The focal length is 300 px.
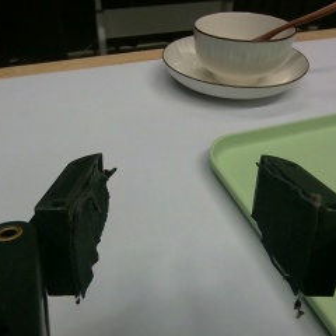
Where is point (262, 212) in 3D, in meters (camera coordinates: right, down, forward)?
(0.030, 0.014, 0.099)

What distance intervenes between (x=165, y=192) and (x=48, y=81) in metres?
0.254

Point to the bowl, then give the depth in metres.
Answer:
(244, 42), 0.315 metres

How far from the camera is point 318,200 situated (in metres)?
0.076

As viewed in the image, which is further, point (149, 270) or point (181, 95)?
point (181, 95)

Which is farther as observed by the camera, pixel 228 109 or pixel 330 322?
pixel 228 109

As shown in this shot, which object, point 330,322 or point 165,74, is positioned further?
point 165,74

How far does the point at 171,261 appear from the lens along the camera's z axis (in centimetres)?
19.8

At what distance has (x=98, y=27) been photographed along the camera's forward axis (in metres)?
1.605

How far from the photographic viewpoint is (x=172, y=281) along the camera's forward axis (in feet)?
0.615

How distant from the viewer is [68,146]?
0.289 m

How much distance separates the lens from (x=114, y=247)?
205 mm

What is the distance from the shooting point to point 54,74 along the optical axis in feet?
1.353

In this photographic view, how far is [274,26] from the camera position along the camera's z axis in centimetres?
37.9

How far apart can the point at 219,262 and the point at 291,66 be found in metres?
0.296

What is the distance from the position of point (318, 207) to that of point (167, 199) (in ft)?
0.559

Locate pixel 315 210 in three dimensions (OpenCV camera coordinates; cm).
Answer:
(3.6, 1.0, 7.5)

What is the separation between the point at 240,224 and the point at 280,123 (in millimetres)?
127
